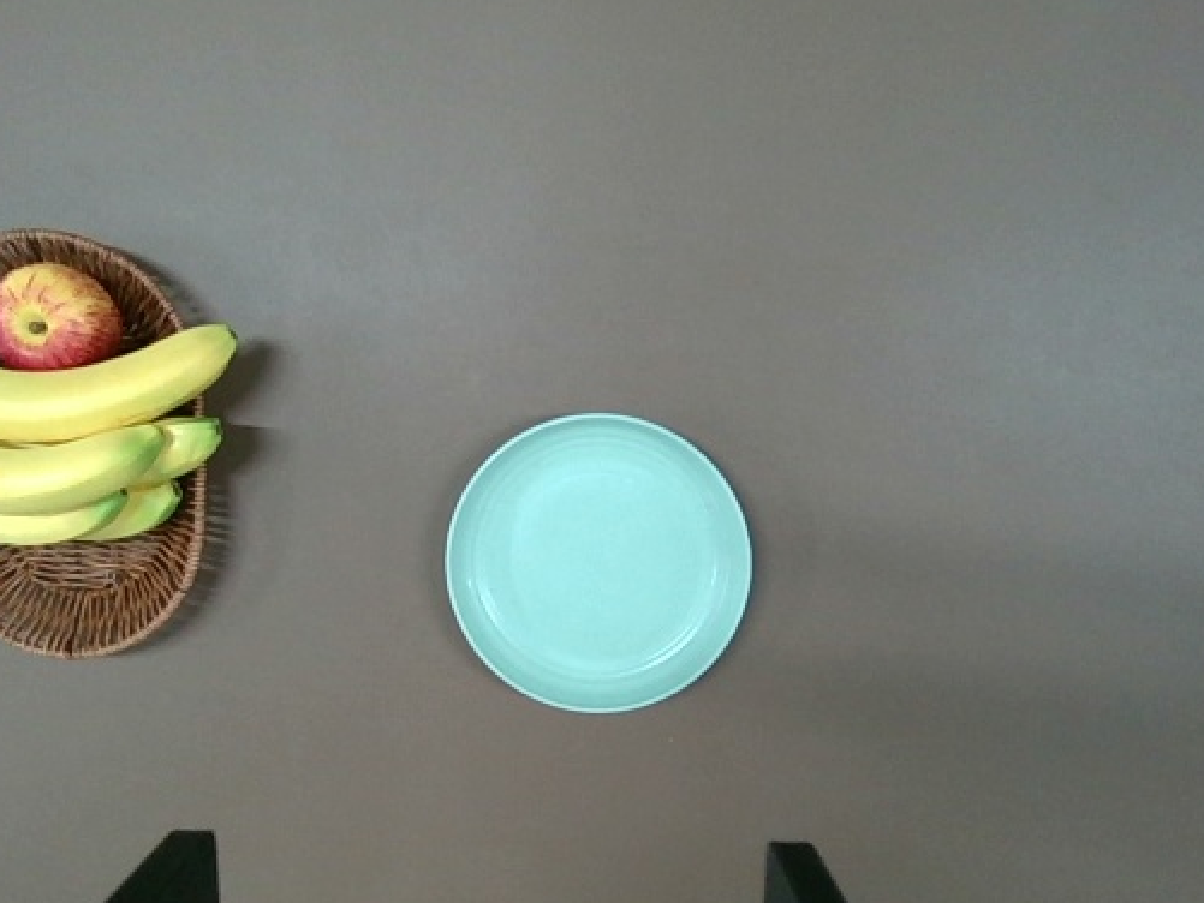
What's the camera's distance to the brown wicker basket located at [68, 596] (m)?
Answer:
0.647
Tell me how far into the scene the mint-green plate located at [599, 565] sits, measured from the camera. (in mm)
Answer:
628
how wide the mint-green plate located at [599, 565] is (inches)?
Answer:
7.9
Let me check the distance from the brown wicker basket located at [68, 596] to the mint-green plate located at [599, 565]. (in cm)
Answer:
37.1
